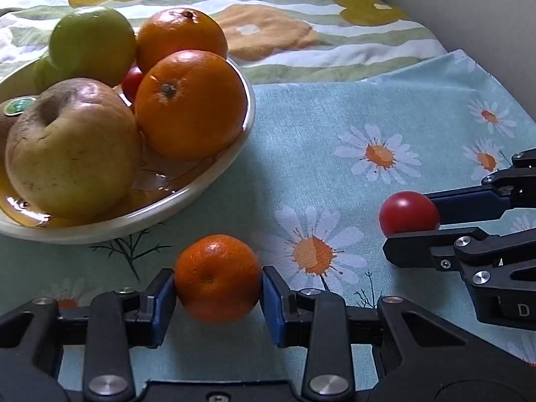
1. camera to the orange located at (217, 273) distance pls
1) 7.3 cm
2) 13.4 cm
2
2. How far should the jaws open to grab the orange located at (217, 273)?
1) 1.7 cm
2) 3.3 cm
2
